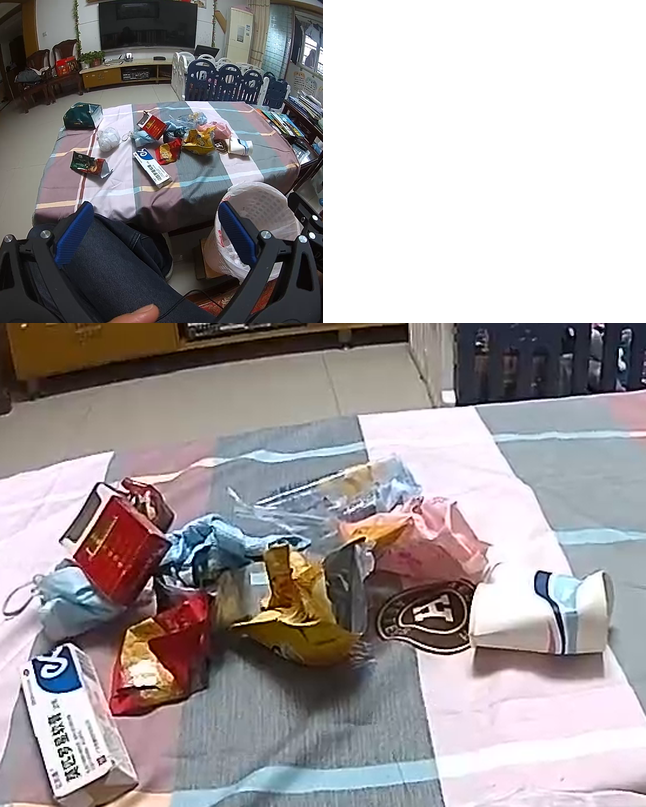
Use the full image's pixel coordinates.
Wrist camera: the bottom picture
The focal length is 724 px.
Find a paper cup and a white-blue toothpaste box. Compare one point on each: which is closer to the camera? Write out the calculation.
Paper cup: pixel (539, 606), depth ≈ 44.7 cm
White-blue toothpaste box: pixel (75, 726), depth ≈ 39.2 cm
Compare the depths: 39.2 < 44.7
Closer to the camera: white-blue toothpaste box
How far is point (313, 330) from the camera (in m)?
2.588
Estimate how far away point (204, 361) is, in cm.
241.6
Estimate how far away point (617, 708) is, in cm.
42.7
